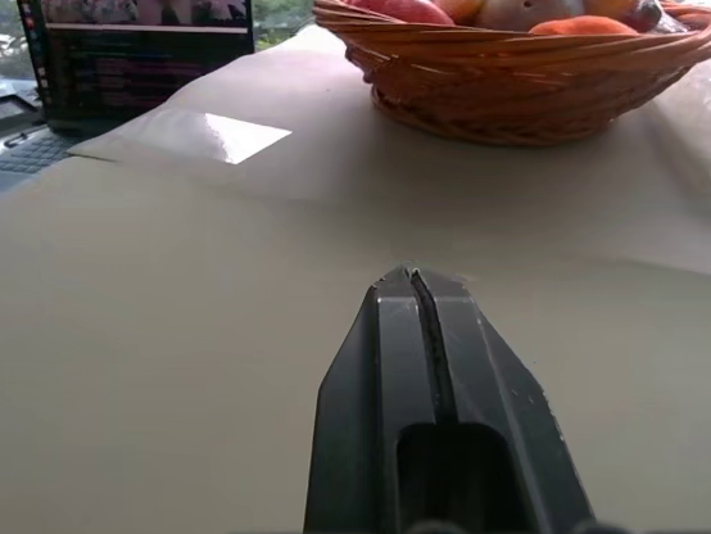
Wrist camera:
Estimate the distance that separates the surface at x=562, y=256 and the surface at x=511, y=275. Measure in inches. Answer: 1.2 in or so.
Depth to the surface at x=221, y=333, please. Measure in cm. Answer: It's 19.5 cm away.
